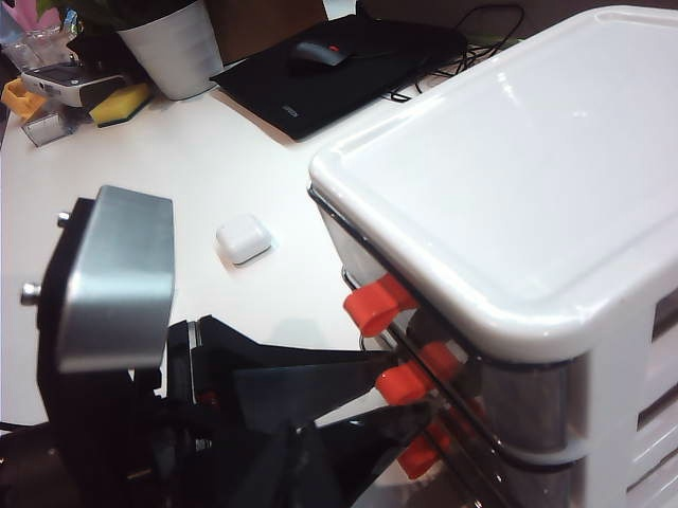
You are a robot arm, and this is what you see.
Q1. Which one is deeper in the image, pixel (x=450, y=400) or pixel (x=588, y=25)?
A1. Pixel (x=588, y=25)

Q2. Between pixel (x=400, y=410) and pixel (x=179, y=17), what's closest to the camera?
A2. Pixel (x=400, y=410)

Q3. Pixel (x=601, y=481) vs pixel (x=379, y=443): is the first one farther from the camera?
A3. No

Q4. Quick one: depth of pixel (x=132, y=464)? Use centimeters.
A4. 15.0 cm

